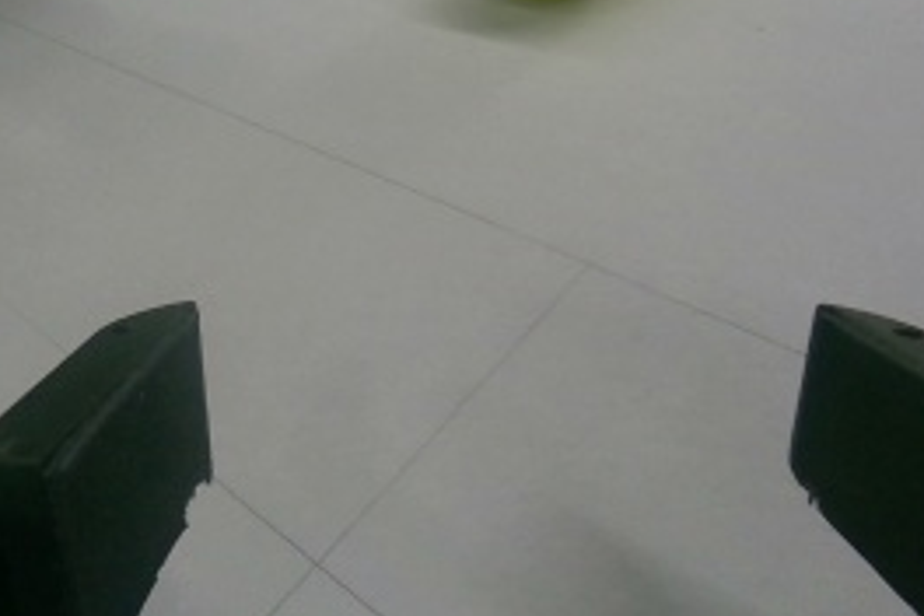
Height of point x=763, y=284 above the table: 0.0 cm
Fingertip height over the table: 4.5 cm
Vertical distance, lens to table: 13.2 cm
